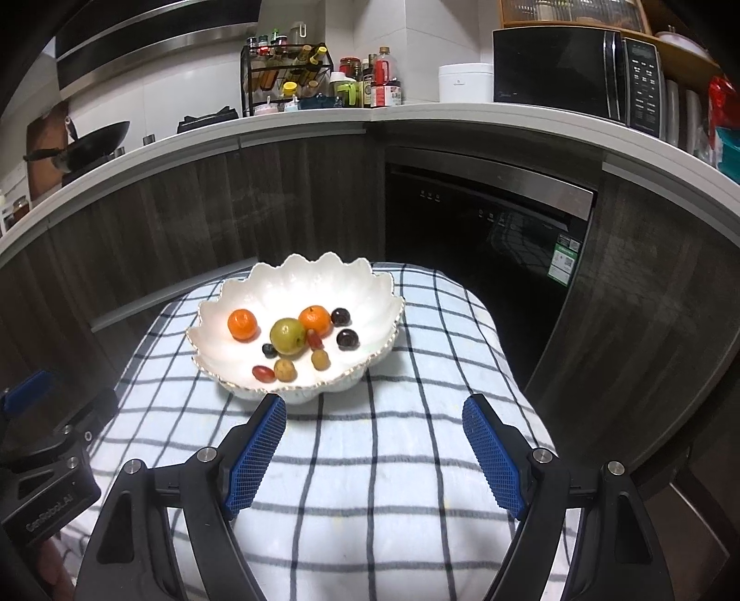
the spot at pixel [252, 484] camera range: 7.5 centimetres
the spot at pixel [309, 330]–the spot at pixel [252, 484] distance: 28.9 centimetres
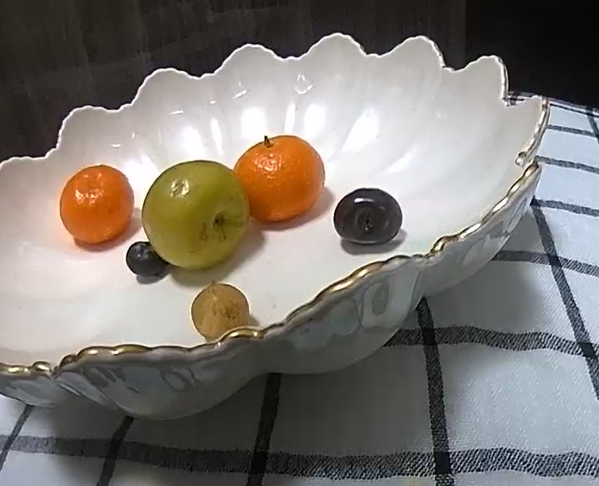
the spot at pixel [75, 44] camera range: 55.9 centimetres
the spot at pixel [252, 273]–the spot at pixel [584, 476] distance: 15.5 centimetres
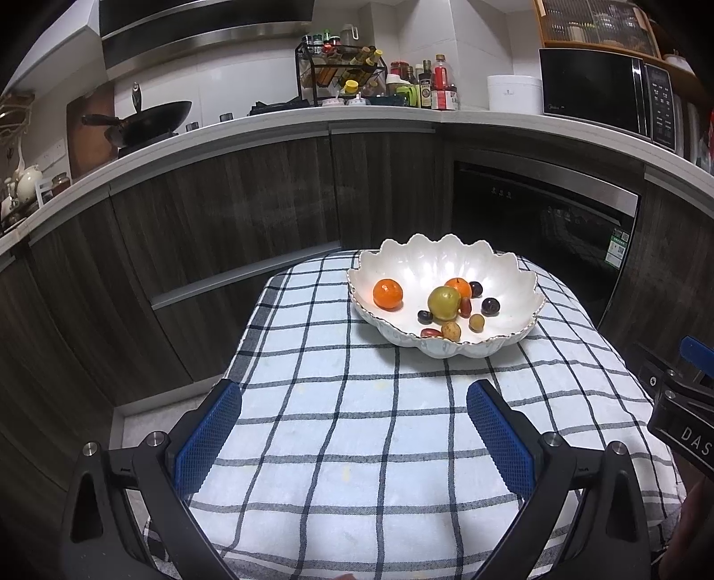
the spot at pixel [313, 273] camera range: 53.3 centimetres
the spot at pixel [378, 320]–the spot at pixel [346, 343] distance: 8.6 centimetres
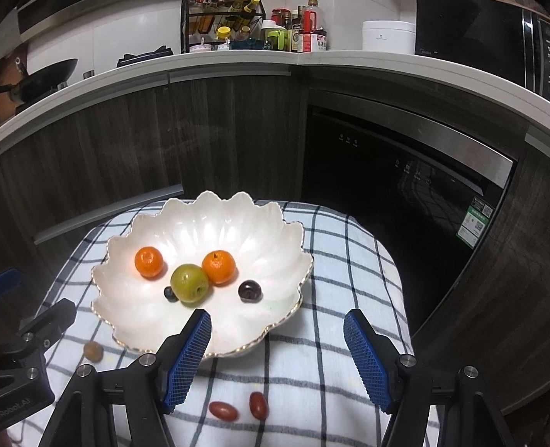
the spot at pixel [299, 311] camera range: 28.1 centimetres
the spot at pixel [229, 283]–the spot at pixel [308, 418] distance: 19.9 centimetres
